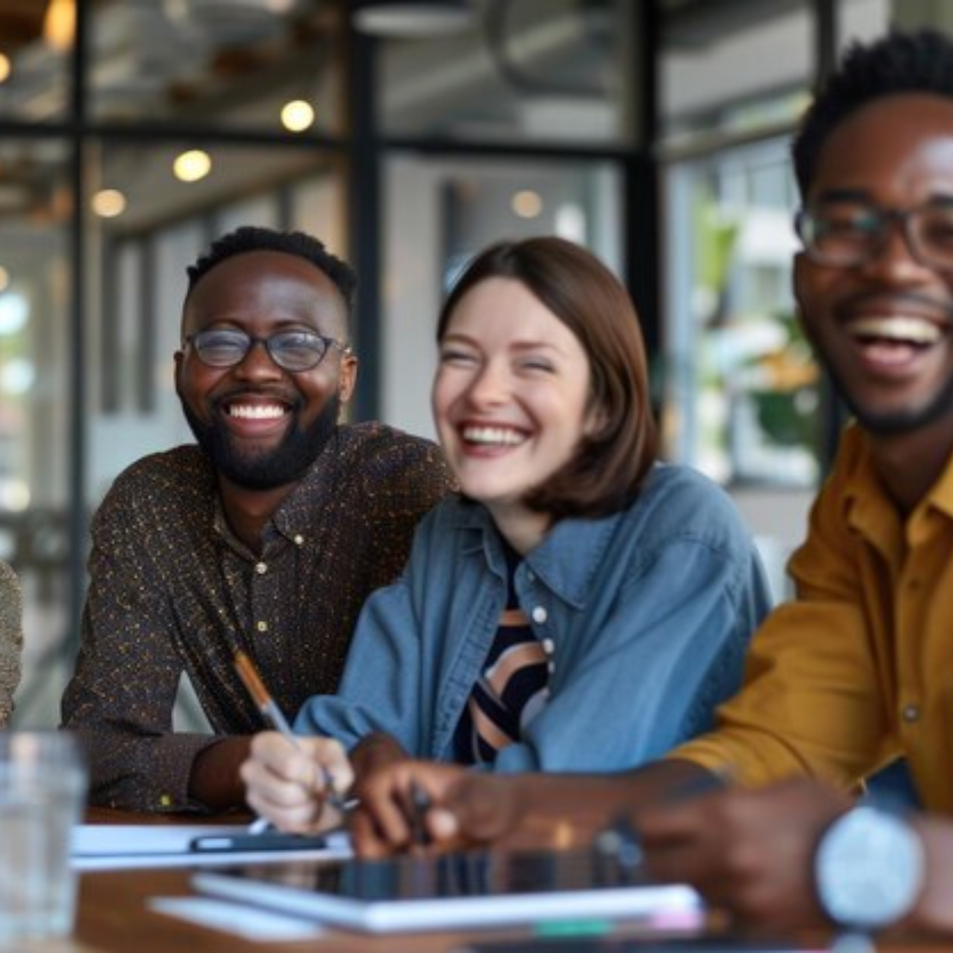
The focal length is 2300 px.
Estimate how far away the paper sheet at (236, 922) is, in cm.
142.7
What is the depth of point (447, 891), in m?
1.398
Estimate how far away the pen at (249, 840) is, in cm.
184.3
